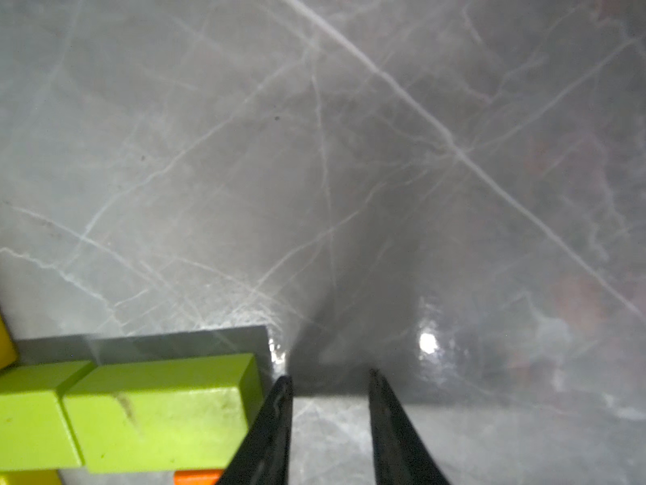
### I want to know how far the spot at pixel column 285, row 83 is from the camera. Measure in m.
0.076 meters

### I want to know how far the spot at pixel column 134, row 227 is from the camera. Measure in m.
0.088 meters

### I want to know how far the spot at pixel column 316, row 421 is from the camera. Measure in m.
0.101 meters

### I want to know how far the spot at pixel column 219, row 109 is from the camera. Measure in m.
0.079 meters

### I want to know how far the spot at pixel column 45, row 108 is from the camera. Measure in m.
0.081 meters

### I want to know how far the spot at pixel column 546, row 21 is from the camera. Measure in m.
0.070 meters

